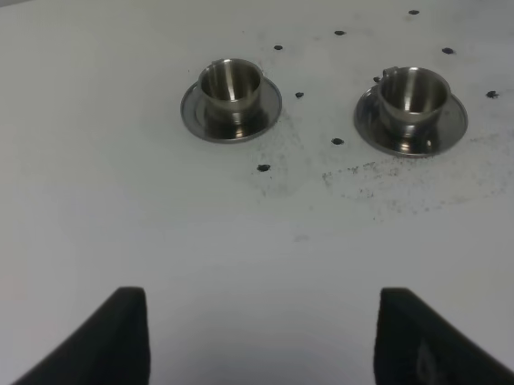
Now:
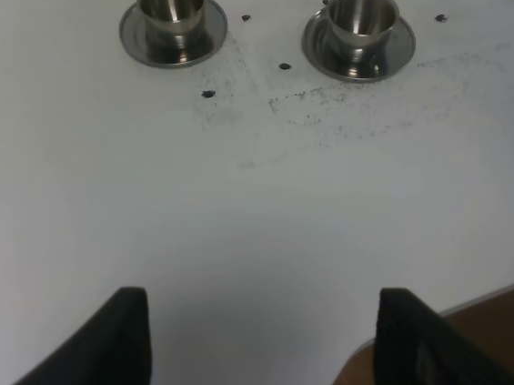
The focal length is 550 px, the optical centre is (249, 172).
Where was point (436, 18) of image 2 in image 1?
[487, 95]
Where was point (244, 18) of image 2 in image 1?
[297, 95]
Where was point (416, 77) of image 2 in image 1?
[469, 153]
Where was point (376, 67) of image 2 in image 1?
[428, 143]
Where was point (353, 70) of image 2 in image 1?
[405, 145]
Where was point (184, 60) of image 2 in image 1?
[240, 135]
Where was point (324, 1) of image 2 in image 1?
[375, 78]
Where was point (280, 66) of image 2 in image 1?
[333, 141]
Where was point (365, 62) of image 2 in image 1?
[417, 137]
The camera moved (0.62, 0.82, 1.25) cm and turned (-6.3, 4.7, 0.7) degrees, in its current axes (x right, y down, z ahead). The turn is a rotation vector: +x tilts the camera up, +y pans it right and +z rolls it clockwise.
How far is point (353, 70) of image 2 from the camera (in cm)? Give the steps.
Match in image 1: (405, 145)
Lens distortion: small
With the camera's turn undone = (405, 145) rotated by (6.3, -4.7, -0.7) degrees = (358, 83)
Parallax in y = 83 - 70 = 13 px
Pixels from centre = 83 - 172 = -89 px
Depth = (focal length * move down - pixels from centre * move ahead) / parallax = (550 * 0.82 - (-89) * 1.25) / 13 = (451 - (-111.25)) / 13 = 562.25 / 13 = 43.2 cm
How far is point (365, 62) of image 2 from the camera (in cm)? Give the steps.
Match in image 1: (417, 137)
Lens distortion: small
With the camera's turn undone = (417, 137) rotated by (6.3, -4.7, -0.7) degrees = (370, 75)
Parallax in y = 75 - 62 = 13 px
Pixels from centre = 75 - 172 = -97 px
Depth = (focal length * move down - pixels from centre * move ahead) / parallax = (550 * 0.82 - (-97) * 1.25) / 13 = (451 - (-121.25)) / 13 = 572.25 / 13 = 44.0 cm
